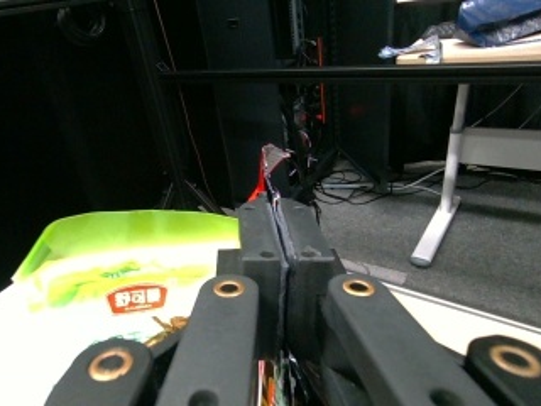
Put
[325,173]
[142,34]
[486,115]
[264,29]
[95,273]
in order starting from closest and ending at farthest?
[95,273]
[142,34]
[264,29]
[486,115]
[325,173]

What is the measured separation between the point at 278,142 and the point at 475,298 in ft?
2.998

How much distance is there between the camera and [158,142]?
142.7 centimetres

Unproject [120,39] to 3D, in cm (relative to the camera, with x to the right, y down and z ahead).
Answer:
(-54.4, -59.4, 128.9)

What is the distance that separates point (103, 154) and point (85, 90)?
232 mm

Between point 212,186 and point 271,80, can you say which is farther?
point 212,186

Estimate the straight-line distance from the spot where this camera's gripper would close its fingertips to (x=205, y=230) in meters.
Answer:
0.139

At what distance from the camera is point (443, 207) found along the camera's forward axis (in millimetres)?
1587

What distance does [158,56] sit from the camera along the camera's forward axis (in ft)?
4.294

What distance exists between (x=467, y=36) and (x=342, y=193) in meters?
0.953

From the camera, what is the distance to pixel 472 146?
146.5cm

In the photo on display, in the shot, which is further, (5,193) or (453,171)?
(453,171)

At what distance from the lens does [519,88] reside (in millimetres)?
1538

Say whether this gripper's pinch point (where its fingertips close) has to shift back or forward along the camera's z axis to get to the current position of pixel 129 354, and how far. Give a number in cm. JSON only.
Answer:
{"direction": "back", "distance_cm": 5.9}

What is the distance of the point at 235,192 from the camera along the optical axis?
5.932 ft

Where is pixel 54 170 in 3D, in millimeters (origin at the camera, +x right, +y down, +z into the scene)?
(-714, -109, 1159)

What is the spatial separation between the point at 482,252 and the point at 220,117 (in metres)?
1.162

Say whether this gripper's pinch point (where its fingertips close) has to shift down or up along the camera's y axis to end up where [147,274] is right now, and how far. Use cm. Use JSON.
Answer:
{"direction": "down", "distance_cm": 4.2}

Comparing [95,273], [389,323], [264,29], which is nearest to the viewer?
[389,323]

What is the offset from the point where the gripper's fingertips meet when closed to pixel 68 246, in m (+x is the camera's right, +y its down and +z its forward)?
(-0.126, 0.020, 0.107)

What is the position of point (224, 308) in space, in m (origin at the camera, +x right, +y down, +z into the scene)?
(-0.008, 0.018, 0.063)

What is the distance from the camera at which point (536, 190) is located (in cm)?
171.7

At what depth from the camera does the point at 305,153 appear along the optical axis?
1829 mm

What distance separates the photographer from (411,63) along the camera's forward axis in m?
0.917

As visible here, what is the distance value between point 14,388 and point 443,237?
1.483 metres

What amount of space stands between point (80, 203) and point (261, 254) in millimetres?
1356

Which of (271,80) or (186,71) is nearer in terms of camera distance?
(271,80)
